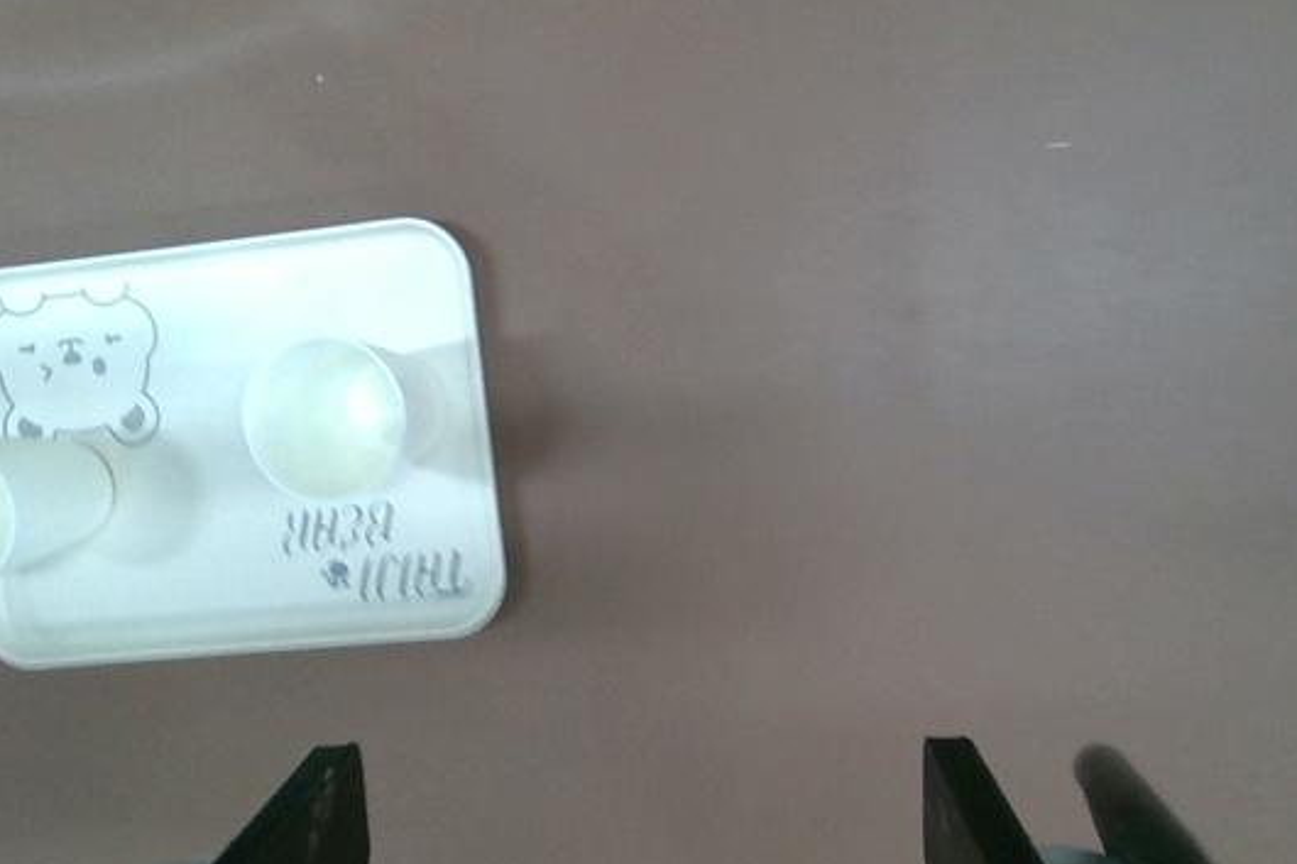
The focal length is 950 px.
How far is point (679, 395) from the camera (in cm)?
49.3
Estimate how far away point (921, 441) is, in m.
0.482
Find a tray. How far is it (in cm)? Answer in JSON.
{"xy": [211, 287], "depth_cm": 51.4}
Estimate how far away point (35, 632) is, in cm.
53.5
